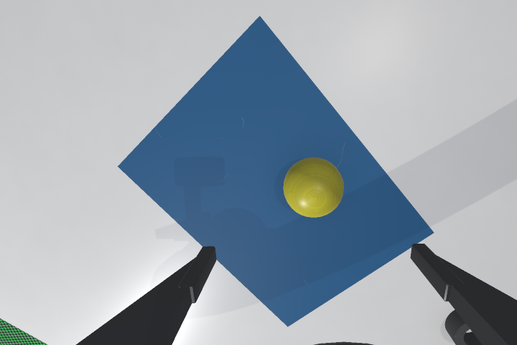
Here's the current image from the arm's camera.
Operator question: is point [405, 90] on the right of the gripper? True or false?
true
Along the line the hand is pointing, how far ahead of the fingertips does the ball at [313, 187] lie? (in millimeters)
~76 mm
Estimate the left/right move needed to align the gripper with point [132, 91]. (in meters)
left: 0.171 m
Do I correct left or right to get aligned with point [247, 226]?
left
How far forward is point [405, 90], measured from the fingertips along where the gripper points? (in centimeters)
~12.7 cm
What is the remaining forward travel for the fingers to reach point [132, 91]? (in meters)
~0.136 m
